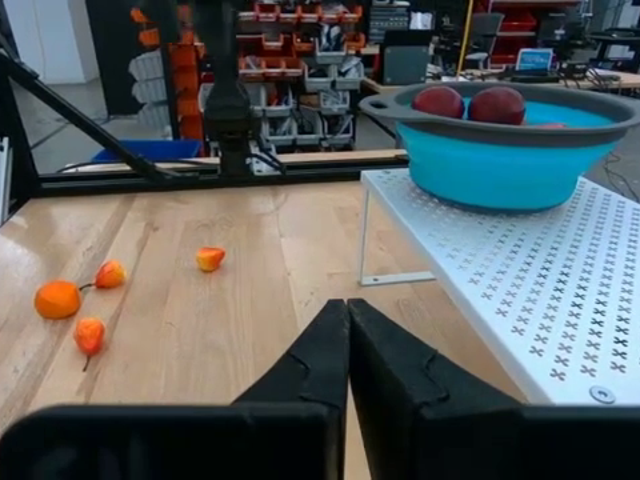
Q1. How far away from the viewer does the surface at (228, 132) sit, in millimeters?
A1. Around 752 mm.

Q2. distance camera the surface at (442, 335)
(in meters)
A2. Around 0.441 m.

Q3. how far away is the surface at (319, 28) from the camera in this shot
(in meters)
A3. Around 2.256 m.

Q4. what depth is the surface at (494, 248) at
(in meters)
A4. Around 0.315 m.

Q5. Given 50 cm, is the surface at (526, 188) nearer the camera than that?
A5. Yes.

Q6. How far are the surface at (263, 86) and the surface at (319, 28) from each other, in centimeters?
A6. Around 41.1 cm.

